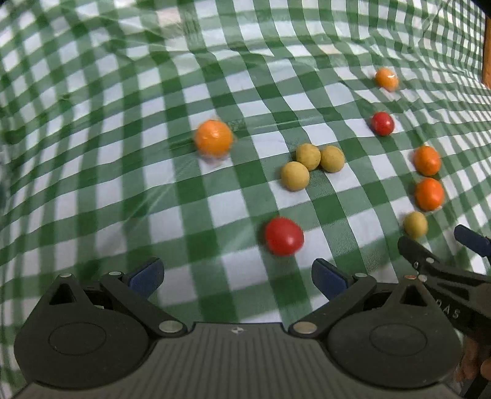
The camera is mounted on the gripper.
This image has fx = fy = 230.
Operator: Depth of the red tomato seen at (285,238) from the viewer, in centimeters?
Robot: About 17.1 cm from the camera.
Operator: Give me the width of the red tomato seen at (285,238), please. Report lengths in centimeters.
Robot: Roughly 3.2 cm.
